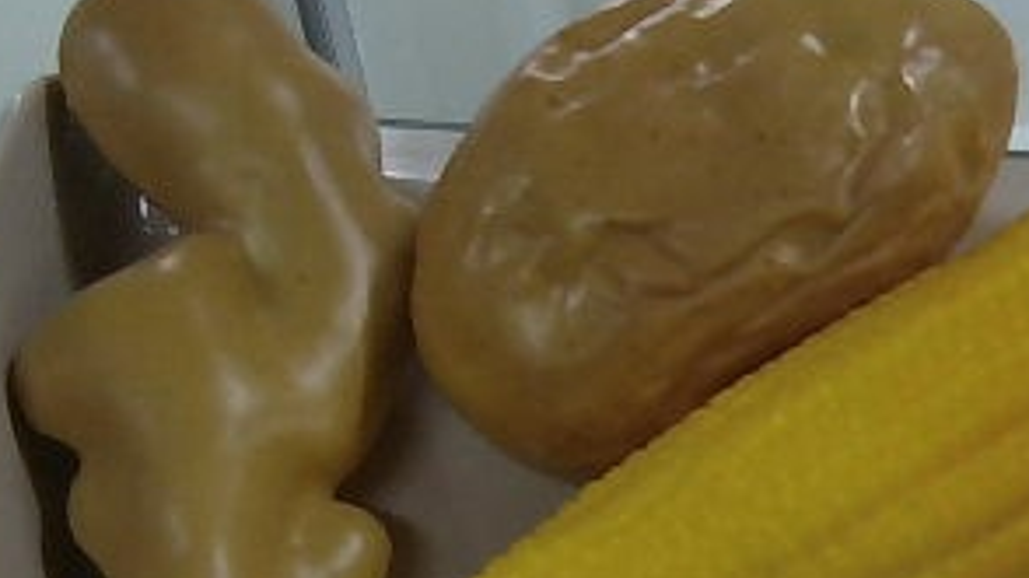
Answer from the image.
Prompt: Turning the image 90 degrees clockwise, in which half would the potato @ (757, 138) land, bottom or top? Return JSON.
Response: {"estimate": "bottom"}

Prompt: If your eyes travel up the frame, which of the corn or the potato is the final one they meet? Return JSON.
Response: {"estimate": "the potato"}

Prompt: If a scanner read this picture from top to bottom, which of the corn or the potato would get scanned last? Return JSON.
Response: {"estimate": "the corn"}

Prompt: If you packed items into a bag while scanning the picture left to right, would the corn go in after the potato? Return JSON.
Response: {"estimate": "yes"}

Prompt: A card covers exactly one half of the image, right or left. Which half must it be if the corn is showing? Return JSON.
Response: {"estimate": "left"}

